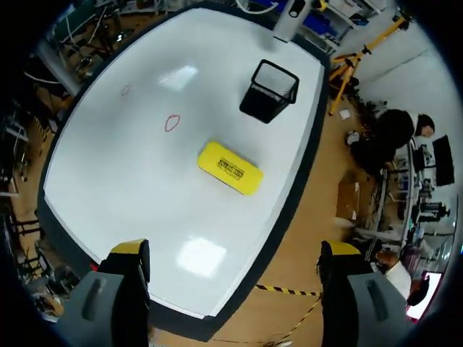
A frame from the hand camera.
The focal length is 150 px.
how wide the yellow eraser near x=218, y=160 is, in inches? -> Probably around 2.0 in.
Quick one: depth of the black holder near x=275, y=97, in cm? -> Depth: 21.1 cm.
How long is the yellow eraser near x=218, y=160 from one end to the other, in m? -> Around 0.109 m, longest side.
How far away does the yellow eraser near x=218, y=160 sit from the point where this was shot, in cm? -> About 24.8 cm from the camera.
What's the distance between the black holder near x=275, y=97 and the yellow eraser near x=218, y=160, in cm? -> Approximately 13.9 cm.
